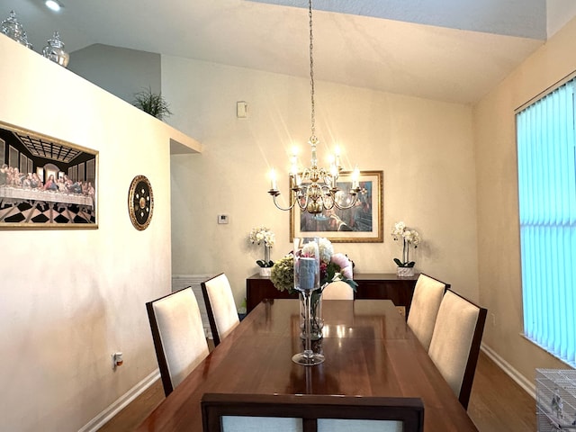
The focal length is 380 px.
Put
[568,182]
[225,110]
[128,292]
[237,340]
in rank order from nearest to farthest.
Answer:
[237,340]
[568,182]
[128,292]
[225,110]

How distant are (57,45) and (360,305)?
8.75ft

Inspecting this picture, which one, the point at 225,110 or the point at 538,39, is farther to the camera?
the point at 225,110

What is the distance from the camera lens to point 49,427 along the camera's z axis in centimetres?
215

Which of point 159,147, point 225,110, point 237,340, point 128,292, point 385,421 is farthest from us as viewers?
point 225,110

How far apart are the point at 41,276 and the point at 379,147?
11.3 ft

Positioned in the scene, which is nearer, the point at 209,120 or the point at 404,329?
the point at 404,329

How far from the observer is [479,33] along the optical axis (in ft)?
8.78

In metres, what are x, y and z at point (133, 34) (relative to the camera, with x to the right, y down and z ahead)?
(-1.66, -1.95, 4.04)

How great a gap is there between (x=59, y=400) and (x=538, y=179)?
349 centimetres

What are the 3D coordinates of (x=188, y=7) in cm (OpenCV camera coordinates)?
(-86, -181, 327)

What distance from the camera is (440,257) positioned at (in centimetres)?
416

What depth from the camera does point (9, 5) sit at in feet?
12.1

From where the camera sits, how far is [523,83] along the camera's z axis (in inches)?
116

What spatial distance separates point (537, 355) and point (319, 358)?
2.12m

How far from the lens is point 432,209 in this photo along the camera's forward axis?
419 cm

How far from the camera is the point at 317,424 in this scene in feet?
2.41

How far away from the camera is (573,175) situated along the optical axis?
92.0 inches

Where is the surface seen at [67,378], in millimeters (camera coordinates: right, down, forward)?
(-1342, 991, 2297)

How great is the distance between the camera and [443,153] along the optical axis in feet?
13.8

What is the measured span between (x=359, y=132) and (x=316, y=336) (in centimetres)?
296

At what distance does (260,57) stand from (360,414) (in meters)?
3.97
